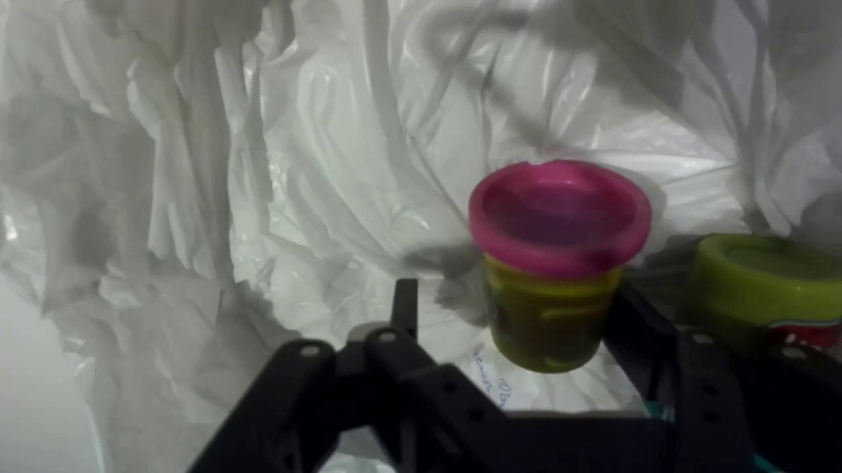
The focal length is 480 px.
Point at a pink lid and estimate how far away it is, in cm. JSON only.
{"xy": [560, 214], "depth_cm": 14.5}
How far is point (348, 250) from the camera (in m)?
0.192
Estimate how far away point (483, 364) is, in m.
0.197
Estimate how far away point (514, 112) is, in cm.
15.3
